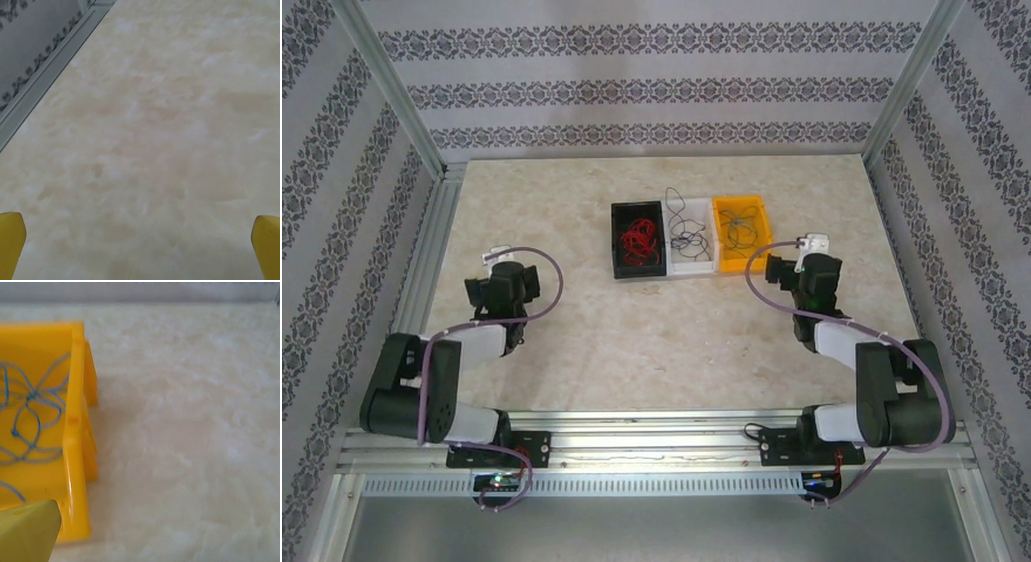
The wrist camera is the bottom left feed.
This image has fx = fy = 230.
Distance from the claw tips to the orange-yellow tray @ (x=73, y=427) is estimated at 8 cm.
